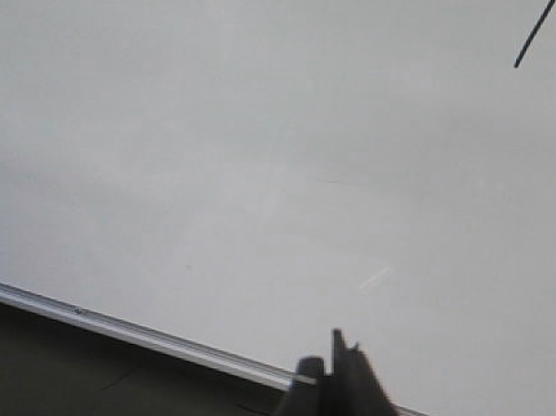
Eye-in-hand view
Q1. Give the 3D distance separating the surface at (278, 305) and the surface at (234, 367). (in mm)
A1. 68 millimeters

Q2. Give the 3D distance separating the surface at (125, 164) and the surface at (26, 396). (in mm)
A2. 904 millimeters

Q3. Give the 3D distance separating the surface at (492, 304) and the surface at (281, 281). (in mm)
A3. 142 millimeters

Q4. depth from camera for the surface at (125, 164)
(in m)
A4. 0.449 meters

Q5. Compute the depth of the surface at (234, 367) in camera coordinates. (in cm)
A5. 48.1 centimeters

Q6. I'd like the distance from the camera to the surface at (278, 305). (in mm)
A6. 451 millimeters

